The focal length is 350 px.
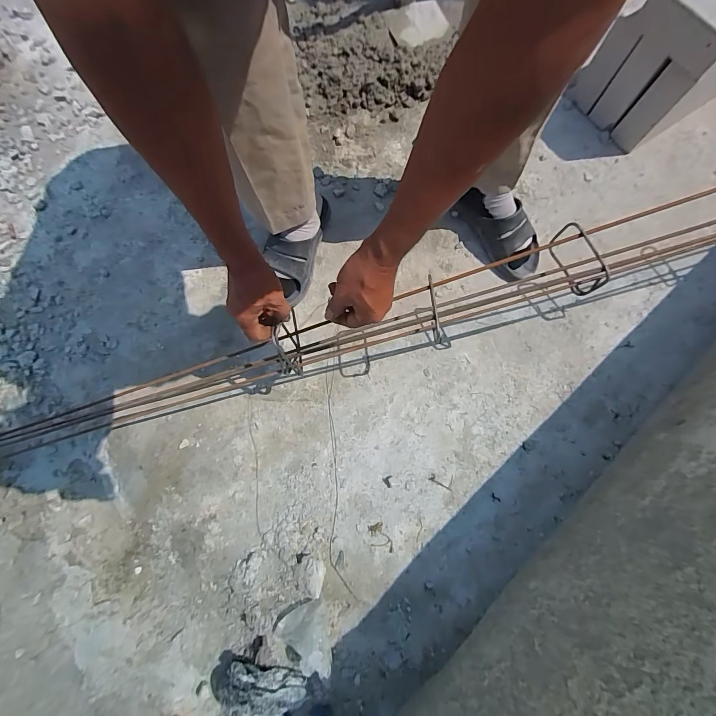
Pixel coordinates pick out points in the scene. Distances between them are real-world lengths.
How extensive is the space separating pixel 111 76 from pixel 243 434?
592mm

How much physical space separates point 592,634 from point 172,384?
32.29 inches

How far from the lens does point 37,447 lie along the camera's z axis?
0.751 m

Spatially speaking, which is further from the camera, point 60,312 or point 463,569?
point 60,312

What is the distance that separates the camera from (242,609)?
0.656m

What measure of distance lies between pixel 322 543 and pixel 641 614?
48.3 cm

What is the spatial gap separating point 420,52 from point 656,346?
3.104ft

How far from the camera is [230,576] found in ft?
2.167

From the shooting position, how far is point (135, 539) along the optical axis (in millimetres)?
722

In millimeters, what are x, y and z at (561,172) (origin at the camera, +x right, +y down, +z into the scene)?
(522, -478, 908)

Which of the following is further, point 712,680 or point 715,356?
point 715,356

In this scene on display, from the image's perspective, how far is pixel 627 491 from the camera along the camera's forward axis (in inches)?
24.37

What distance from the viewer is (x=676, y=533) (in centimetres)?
48.4

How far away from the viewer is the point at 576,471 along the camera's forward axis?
0.716m

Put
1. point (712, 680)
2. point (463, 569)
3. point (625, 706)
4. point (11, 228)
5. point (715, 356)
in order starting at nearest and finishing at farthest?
point (712, 680) < point (625, 706) < point (463, 569) < point (715, 356) < point (11, 228)

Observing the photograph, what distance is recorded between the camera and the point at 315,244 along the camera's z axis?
2.599 feet

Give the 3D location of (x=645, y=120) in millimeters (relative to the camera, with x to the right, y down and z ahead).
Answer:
(690, -569, 848)

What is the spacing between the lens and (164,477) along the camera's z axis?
27.62 inches

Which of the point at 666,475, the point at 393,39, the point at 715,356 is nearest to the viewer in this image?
the point at 666,475

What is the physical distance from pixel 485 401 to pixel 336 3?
1.197m

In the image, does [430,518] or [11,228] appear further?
[11,228]

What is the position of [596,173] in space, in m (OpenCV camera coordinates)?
(0.616, -0.476, 0.912)

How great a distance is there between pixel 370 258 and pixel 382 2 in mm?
1132
